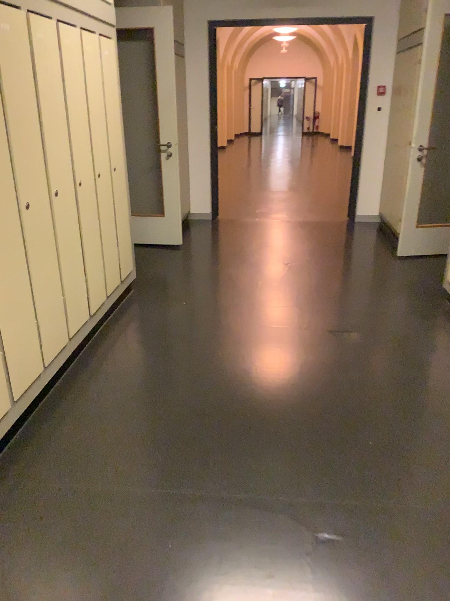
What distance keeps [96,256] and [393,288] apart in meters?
2.29

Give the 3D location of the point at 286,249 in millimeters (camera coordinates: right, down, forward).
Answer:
(617, -448, 4945)

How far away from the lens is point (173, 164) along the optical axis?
488 cm

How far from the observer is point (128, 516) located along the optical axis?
180cm

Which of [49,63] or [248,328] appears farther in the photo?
[248,328]

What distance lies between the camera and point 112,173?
329 cm

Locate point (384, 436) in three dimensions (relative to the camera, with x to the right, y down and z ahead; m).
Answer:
(0.72, 0.64, 2.21)

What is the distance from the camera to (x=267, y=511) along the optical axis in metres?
1.82

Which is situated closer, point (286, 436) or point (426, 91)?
point (286, 436)

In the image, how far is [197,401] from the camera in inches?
98.0

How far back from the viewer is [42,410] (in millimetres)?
2377

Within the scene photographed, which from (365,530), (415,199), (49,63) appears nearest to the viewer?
(365,530)

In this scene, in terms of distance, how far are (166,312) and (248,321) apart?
23.7 inches

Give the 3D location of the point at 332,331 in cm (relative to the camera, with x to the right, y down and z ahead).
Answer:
(70, 24, 321)

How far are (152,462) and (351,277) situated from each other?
2.64 meters

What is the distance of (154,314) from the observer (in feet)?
11.5

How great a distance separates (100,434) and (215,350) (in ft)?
3.13

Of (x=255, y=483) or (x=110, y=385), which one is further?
(x=110, y=385)

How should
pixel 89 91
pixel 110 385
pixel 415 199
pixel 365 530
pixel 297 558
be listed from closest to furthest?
pixel 297 558, pixel 365 530, pixel 110 385, pixel 89 91, pixel 415 199

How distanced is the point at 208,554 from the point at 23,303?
4.24 ft

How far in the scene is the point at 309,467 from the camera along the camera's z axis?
2041 mm

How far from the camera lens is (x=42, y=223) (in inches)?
91.9

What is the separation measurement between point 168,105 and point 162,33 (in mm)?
611
